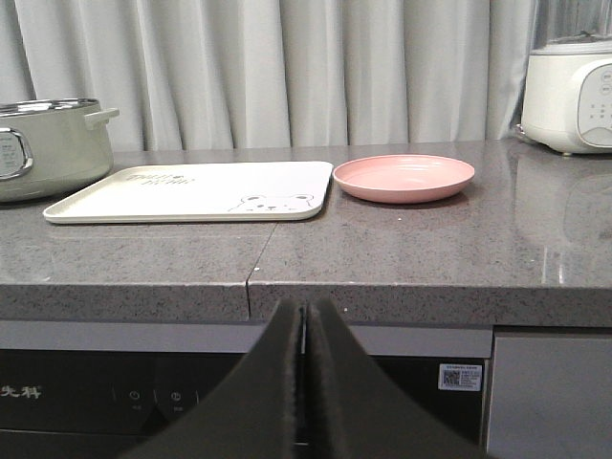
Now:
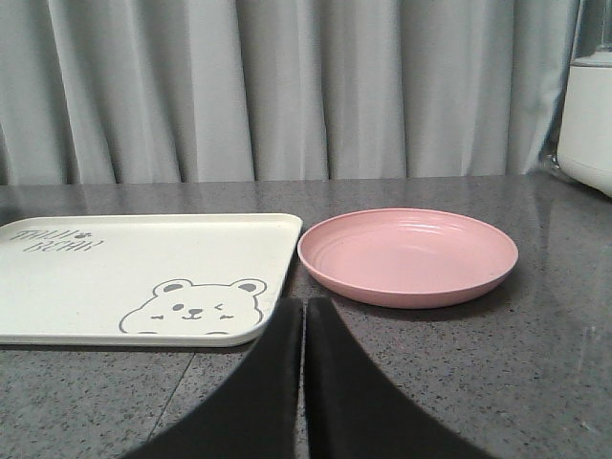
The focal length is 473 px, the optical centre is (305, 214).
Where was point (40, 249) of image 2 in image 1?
[152, 183]
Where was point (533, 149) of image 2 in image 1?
[505, 120]
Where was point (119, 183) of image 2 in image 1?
[185, 149]
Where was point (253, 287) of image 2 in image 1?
[305, 197]
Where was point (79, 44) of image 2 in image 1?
[159, 42]
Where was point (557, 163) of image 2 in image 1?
[521, 129]
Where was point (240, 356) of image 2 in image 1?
[304, 223]
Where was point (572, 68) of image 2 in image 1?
[530, 57]
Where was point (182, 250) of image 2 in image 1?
[251, 182]
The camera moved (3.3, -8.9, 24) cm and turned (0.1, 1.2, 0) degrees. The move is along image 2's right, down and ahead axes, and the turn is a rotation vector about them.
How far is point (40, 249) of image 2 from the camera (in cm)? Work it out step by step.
Same point in image 1: (152, 183)
Lens distortion: small
Without the rotation = (152, 183) rotated by (-0.1, -1.2, 0) degrees = (141, 184)
Disparity in x = 141 - 40 = 101 px
Pixels from centre = 141 - 305 = -164 px
Depth = (focal length * move right - pixels from centre * move ahead) / disparity = (473 * 3.3 - (-164) * 24) / 101 = (1560.9 - (-3936)) / 101 = 5496.9 / 101 = 54.4 cm
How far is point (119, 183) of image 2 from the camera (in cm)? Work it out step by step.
Same point in image 1: (185, 149)
Lens distortion: small
Without the rotation = (185, 149) rotated by (-0.1, -1.2, 0) degrees = (174, 149)
Disparity in x = 174 - 119 = 55 px
Pixels from centre = 174 - 305 = -131 px
Depth = (focal length * move right - pixels from centre * move ahead) / disparity = (473 * 3.3 - (-131) * 24) / 55 = (1560.9 - (-3144)) / 55 = 4704.9 / 55 = 85.5 cm
